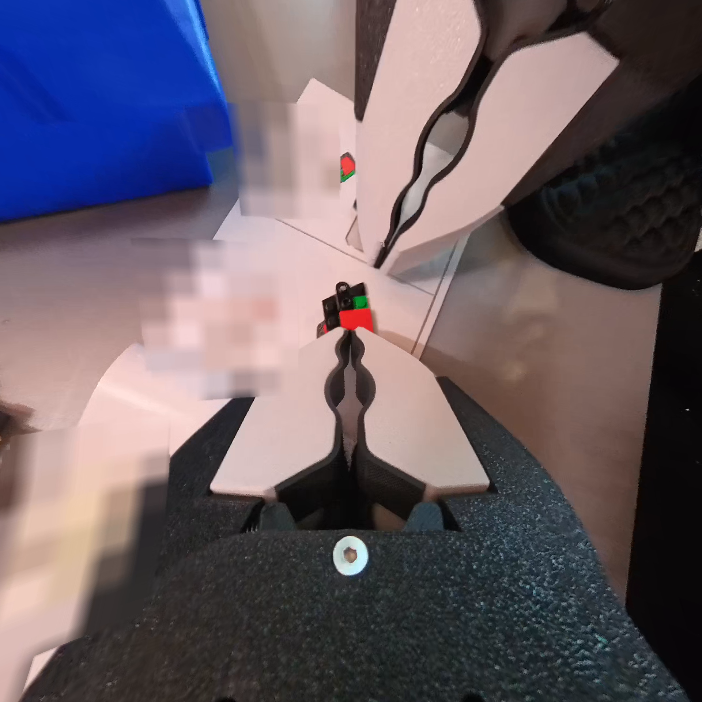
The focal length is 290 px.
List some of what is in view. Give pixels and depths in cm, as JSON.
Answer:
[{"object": "bench", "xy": [494, 380], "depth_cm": 16.7}]

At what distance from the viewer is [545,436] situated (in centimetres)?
16.6

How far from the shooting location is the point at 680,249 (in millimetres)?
180

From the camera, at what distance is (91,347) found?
0.14 meters

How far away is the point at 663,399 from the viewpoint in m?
0.17

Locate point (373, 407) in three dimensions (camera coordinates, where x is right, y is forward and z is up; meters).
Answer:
(0.007, 0.084, -0.016)

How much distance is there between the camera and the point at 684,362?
0.17m

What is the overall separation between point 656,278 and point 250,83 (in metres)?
0.27

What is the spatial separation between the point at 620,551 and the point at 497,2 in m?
0.25

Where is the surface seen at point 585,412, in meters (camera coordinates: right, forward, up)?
(0.137, 0.172, -0.036)

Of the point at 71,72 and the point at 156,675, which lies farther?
the point at 71,72

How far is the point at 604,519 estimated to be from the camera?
16.2cm

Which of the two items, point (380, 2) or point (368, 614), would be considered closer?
point (368, 614)

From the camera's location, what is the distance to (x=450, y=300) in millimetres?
171

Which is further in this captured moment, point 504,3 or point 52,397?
point 52,397

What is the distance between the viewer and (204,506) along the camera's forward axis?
61mm

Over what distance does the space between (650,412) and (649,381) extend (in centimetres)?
1.9
